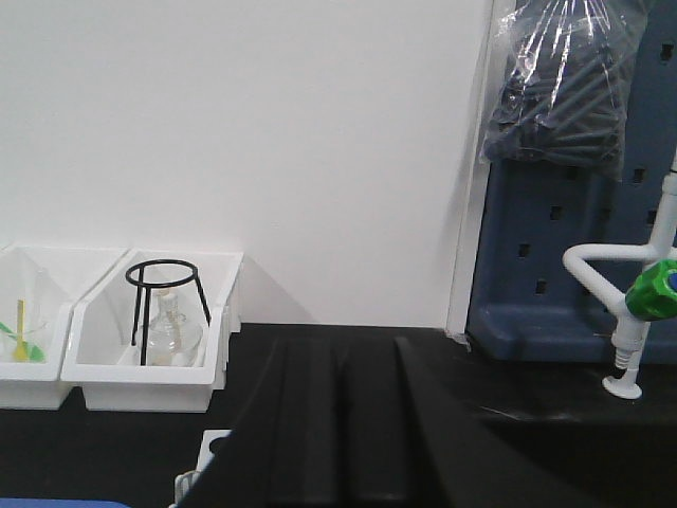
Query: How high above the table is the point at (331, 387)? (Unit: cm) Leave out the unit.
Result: 32.3
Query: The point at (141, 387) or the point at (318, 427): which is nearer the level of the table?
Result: point at (141, 387)
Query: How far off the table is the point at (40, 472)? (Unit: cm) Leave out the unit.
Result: 0.0
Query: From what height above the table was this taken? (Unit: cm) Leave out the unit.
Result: 38.0
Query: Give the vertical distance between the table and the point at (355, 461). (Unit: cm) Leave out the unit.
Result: 32.4
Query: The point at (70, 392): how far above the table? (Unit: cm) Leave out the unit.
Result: 0.0
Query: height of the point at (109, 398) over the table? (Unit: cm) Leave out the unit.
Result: 2.0
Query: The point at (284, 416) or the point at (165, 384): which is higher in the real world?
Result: point at (284, 416)
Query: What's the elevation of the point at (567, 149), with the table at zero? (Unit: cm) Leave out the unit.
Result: 29.2
